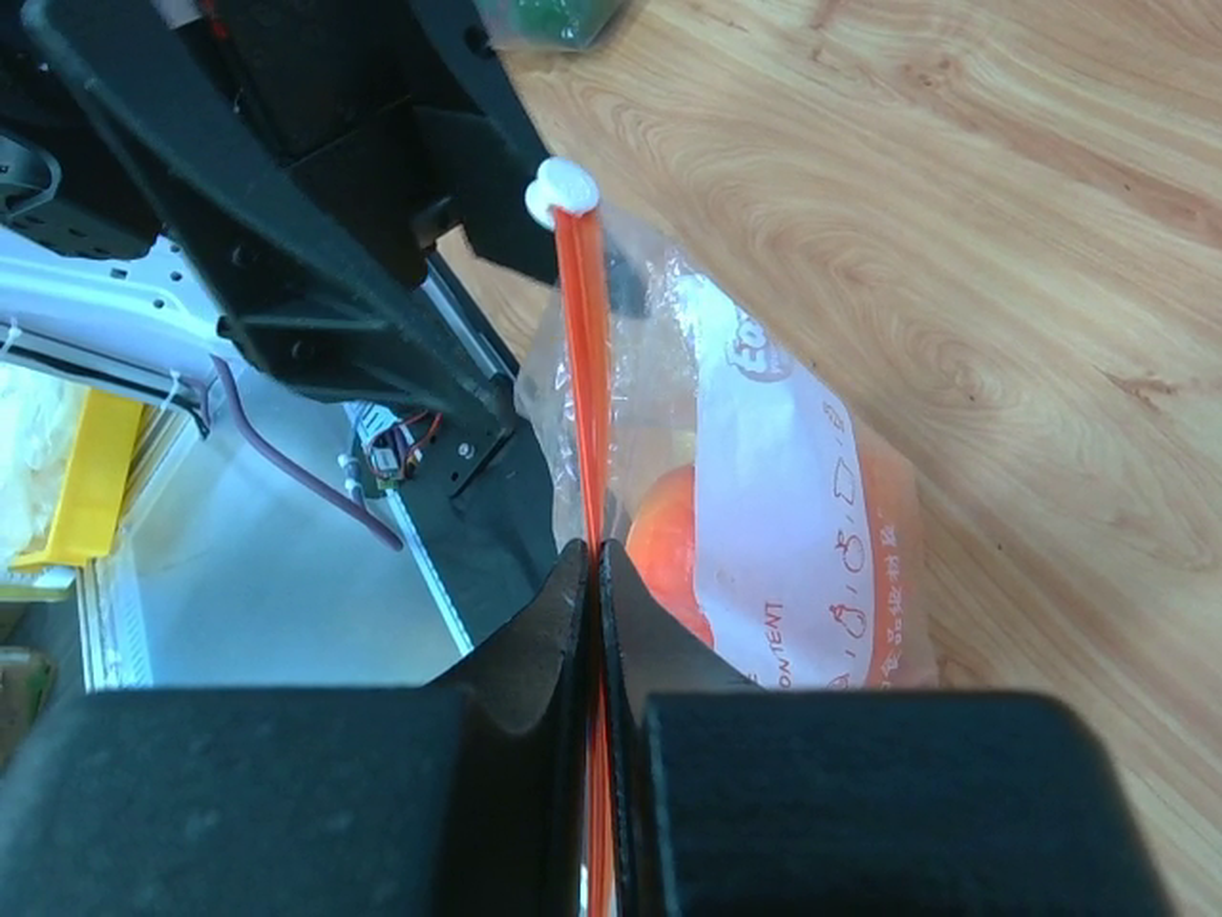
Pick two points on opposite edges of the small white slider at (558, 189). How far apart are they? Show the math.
Actual size ~ 1.7 cm
Endpoints: (528, 205), (589, 174)
Size in pixels = sqrt((589 - 528)**2 + (205 - 174)**2) = 68 px
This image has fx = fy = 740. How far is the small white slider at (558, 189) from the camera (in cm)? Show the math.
Depth = focal length * actual size / size in pixels = 740 * 1.7 / 68 = 18.5 cm
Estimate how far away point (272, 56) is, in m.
0.175
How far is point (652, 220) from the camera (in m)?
0.459
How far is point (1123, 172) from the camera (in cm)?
30.4
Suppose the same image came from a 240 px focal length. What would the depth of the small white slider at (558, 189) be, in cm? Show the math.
Depth = focal length * actual size / size in pixels = 240 * 1.7 / 68 = 6.0 cm
